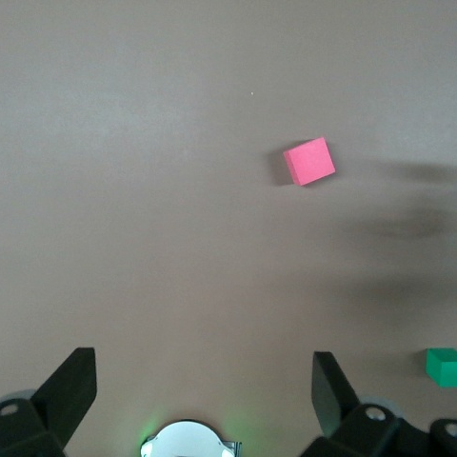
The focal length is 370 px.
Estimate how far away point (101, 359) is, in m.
0.717
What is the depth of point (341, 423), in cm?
11.1
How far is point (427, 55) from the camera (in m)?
0.604
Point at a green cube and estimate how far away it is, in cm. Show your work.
Pixel: (447, 367)
Edge pixels: (447, 348), (447, 387)
Size in the image = 387 - 348 = 39 px
Physical size ≈ 6.8 cm
Distance = focal length · physical size / size in the image = 370 · 6.8 / 39 = 64.5 cm
